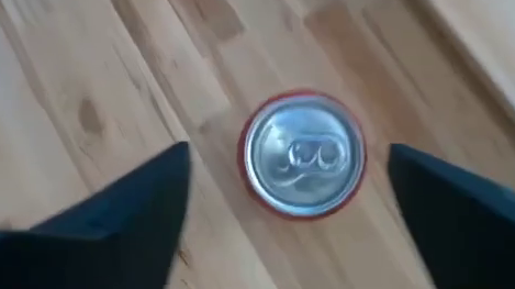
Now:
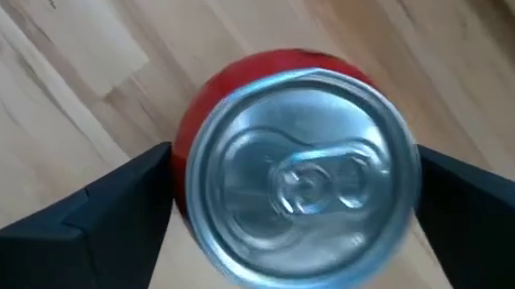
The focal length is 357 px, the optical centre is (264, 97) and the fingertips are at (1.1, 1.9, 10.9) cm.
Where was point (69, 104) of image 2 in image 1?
[177, 131]
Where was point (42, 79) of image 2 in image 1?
[162, 112]
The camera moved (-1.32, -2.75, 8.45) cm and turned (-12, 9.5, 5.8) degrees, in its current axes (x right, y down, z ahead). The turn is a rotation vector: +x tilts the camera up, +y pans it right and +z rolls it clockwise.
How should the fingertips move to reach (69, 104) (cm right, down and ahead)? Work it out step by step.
In image 1: (177, 131)
Lens distortion: small
Without the rotation = (177, 131) rotated by (12, -9.5, -5.8) degrees = (111, 68)
Shift in x = 111 - 69 = 42 px
Pixels from centre = 111 - 264 = -153 px
Depth = (focal length · move right - pixels from centre · move ahead) / shift = (357 · (-1.32) - (-153) · 8.45) / 42 = (-471.24 - (-1292.85)) / 42 = 821.61 / 42 = 19.6 cm
Right of the camera = (x - centre x) · depth / focal length = (69 - 264) · 19.6 / 357 = -10.7 cm
Down from the camera = (y - centre y) · depth / focal length = (104 - 97) · 19.6 / 357 = 0.4 cm
Offset = (right, down, depth) - fingertips = (-10.7, 0.4, 19.6) - (1.1, 1.9, 10.9) = (-11.8, -1.5, 8.7) cm
Is that point where the fingertips would close? no
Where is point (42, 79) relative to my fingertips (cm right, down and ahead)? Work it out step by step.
In image 1: (162, 112)
Lens distortion: small
Without the rotation = (162, 112) rotated by (12, -9.5, -5.8) degrees = (91, 49)
Shift in x = 91 - 42 = 49 px
Pixels from centre = 91 - 264 = -173 px
Depth = (focal length · move right - pixels from centre · move ahead) / shift = (357 · (-1.32) - (-173) · 8.45) / 49 = (-471.24 - (-1461.85)) / 49 = 990.61 / 49 = 20.2 cm
Right of the camera = (x - centre x) · depth / focal length = (42 - 264) · 20.2 / 357 = -12.6 cm
Down from the camera = (y - centre y) · depth / focal length = (79 - 97) · 20.2 / 357 = -1.0 cm
Offset = (right, down, depth) - fingertips = (-12.6, -1.0, 20.2) - (1.1, 1.9, 10.9) = (-13.7, -2.9, 9.3) cm
Is that point where the fingertips would close? no
